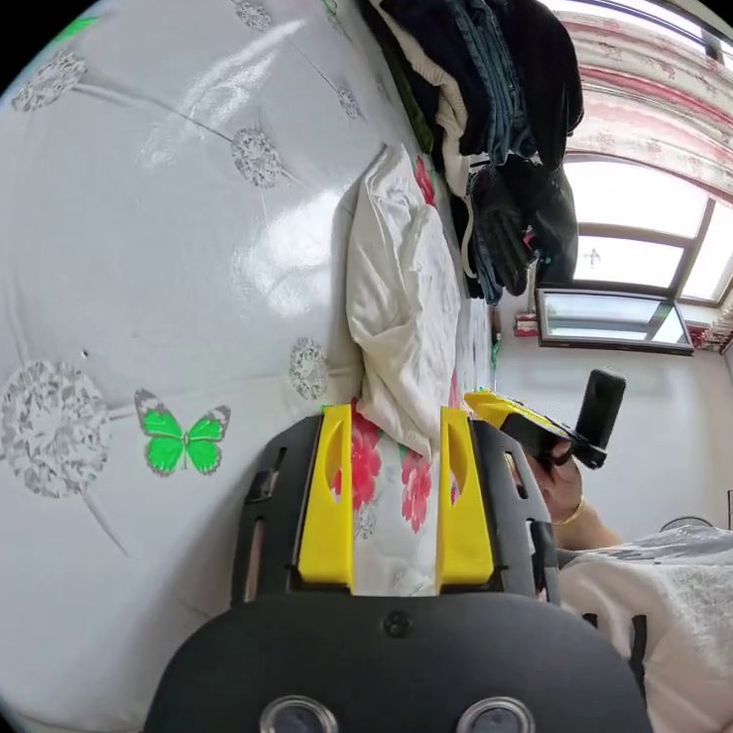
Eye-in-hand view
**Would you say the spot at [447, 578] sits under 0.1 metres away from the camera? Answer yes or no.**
yes

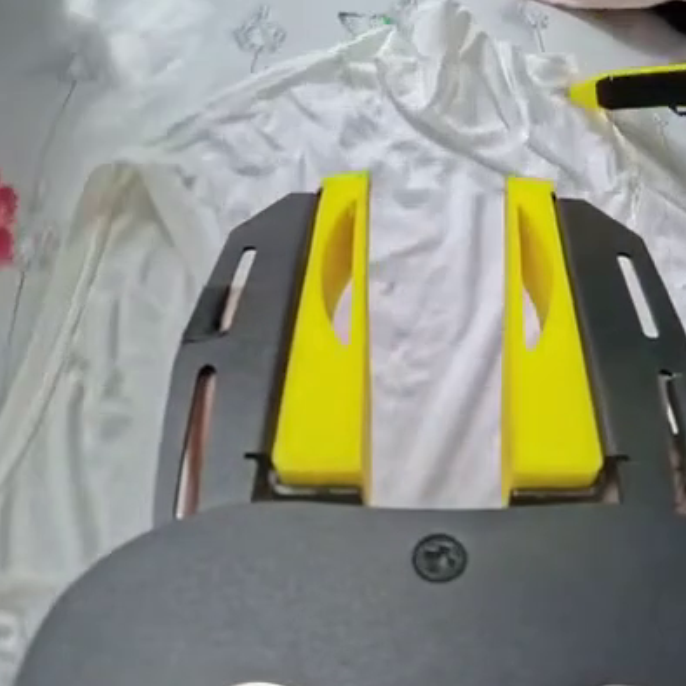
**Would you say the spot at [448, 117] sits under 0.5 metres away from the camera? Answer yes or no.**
yes

